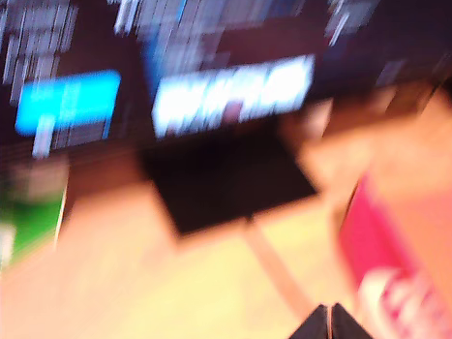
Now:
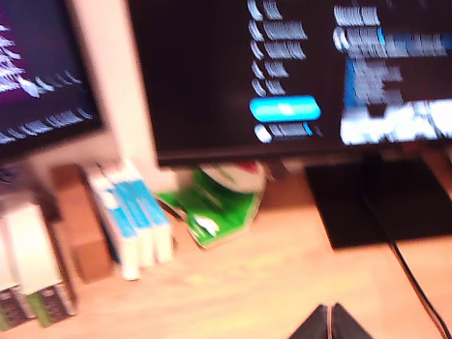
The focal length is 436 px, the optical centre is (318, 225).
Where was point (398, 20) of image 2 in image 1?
out of view
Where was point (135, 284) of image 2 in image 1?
out of view
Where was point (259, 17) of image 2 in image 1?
out of view
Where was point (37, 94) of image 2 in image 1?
out of view
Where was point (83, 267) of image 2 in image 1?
out of view
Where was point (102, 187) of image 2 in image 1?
out of view
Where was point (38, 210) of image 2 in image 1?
out of view
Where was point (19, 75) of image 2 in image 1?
out of view
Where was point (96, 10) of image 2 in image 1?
out of view
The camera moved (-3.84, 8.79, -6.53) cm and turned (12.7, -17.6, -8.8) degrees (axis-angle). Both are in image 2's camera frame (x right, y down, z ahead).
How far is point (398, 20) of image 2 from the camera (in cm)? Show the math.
In image 1: out of view, so can't triangulate
Depth ≈ 41.4 cm
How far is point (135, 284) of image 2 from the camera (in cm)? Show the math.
In image 1: out of view, so can't triangulate
Depth ≈ 47.2 cm
